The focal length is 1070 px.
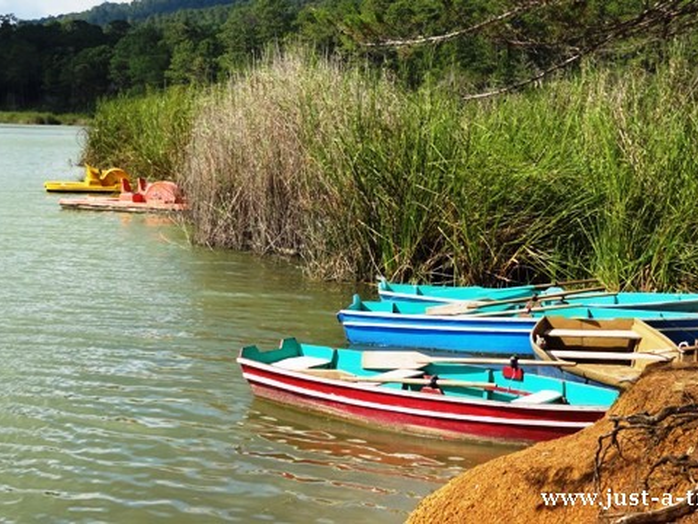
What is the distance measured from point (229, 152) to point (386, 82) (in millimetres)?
3469

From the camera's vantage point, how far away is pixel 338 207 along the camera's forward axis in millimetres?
14606

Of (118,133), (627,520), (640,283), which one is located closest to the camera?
(627,520)

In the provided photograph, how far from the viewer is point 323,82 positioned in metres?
16.0

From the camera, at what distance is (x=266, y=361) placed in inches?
381

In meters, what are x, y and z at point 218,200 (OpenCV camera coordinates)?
(-2.21, -1.05, 18.18)

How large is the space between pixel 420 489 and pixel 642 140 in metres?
7.01

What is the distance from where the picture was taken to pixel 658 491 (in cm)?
466

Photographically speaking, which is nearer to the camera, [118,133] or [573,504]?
[573,504]

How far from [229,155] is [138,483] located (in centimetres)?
1102

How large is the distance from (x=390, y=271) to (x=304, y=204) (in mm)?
2049

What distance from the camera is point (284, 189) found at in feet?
55.0

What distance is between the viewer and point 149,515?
6682 mm

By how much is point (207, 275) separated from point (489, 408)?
28.3ft

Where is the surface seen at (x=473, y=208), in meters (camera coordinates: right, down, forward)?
(1.56, -0.67, 13.37)

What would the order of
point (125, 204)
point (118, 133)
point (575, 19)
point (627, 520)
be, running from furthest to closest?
point (118, 133) > point (125, 204) > point (575, 19) > point (627, 520)

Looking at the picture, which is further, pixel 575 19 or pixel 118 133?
pixel 118 133

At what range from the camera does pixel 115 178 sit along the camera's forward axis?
2721 centimetres

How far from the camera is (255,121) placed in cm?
1728

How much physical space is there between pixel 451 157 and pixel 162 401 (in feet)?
19.4

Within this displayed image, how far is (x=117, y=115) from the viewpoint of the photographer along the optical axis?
30738 millimetres

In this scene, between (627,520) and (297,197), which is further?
(297,197)

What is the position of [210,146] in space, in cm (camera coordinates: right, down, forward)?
(-239, -199, 1837)
